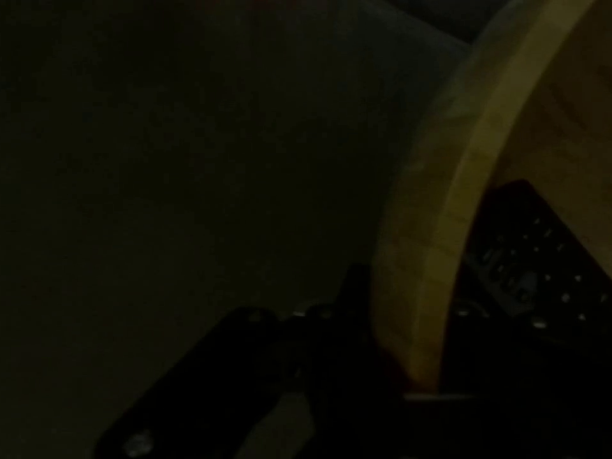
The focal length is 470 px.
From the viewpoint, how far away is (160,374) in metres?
0.208

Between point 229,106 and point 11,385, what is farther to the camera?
point 229,106

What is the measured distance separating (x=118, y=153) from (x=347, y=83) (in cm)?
12.3

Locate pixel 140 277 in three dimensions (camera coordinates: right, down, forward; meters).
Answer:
(-0.075, 0.022, 0.212)

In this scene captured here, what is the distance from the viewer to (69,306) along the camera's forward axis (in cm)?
20.4

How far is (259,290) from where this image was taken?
0.224 meters

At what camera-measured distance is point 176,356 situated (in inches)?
8.29

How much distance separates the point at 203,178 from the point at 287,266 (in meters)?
0.059

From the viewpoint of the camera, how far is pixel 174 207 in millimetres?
220

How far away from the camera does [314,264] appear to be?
0.232m

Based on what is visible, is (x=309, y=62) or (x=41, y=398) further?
(x=309, y=62)

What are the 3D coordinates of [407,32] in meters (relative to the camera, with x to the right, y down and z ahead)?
(0.058, -0.112, 0.268)

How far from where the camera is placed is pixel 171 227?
0.219 metres

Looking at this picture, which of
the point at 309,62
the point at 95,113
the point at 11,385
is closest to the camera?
the point at 11,385

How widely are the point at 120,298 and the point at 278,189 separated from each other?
90 mm

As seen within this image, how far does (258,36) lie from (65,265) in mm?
147

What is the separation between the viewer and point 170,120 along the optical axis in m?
0.226

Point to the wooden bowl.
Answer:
[583,147]
